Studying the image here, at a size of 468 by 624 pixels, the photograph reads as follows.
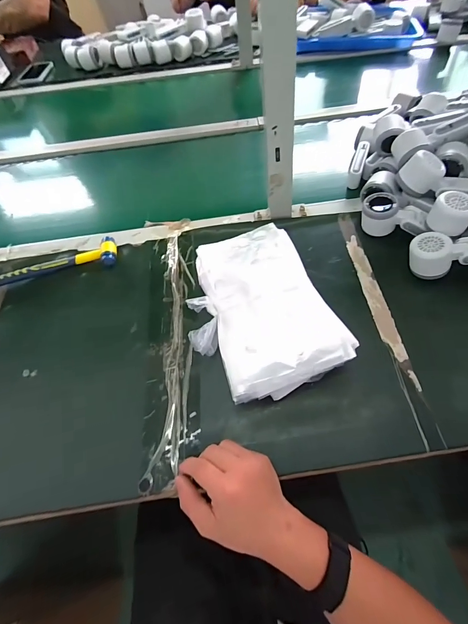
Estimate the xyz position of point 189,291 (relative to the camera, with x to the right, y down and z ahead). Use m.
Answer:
(-0.069, -0.036, 0.515)

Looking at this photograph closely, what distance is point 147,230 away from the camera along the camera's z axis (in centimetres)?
61.1

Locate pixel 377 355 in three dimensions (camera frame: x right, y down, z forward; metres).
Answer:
(0.207, 0.060, 0.436)

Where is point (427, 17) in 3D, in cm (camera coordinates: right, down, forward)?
(65.2, -99.4, 92.2)

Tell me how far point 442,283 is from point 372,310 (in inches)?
5.92

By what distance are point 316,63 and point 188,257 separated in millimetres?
950

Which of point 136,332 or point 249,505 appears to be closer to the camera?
point 249,505

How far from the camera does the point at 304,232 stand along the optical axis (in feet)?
1.79

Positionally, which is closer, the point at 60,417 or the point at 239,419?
the point at 239,419

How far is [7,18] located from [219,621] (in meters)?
1.66

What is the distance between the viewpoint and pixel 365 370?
16.96 inches

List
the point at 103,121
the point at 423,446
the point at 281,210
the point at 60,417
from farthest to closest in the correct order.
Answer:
the point at 103,121 > the point at 60,417 > the point at 281,210 > the point at 423,446

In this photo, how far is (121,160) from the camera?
53.42 inches

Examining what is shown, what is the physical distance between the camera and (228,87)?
1015 millimetres

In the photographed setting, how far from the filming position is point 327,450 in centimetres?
39.4

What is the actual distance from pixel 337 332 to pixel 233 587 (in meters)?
0.43

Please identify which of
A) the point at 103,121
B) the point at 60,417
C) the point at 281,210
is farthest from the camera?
the point at 103,121

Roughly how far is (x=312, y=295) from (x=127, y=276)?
1.050 feet

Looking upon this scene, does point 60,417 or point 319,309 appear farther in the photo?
point 60,417

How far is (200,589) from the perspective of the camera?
512 millimetres

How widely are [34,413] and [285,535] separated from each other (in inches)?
19.50

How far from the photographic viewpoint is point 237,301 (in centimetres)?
42.7

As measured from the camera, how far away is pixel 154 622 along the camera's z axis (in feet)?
1.67
